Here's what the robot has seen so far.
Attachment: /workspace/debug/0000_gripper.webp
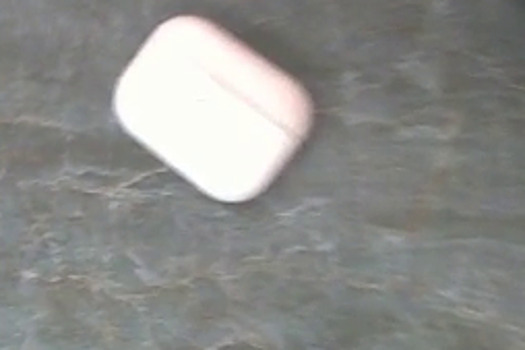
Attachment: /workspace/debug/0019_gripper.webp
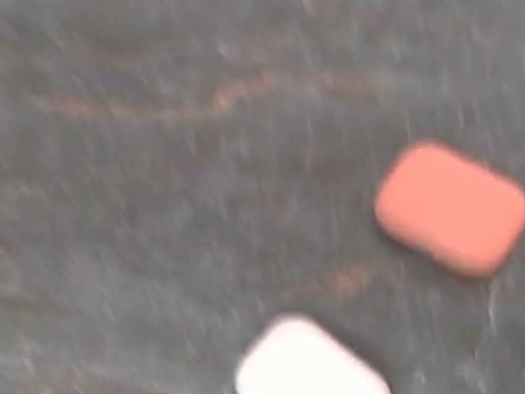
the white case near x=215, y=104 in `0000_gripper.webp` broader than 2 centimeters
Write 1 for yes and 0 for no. 1
